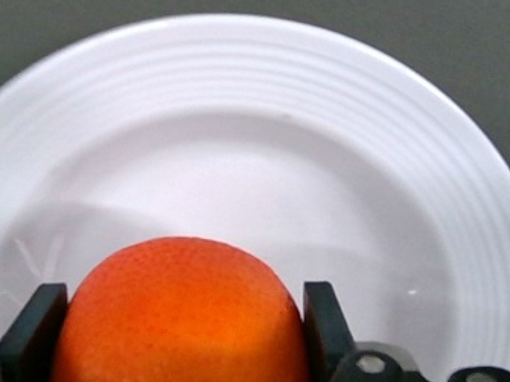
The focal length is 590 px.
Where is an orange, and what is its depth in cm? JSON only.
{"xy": [180, 372], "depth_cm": 12.0}
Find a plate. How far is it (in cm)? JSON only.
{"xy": [277, 139], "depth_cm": 20.3}
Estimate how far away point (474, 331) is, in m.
0.206
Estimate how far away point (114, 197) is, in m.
0.210
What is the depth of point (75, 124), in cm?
18.9
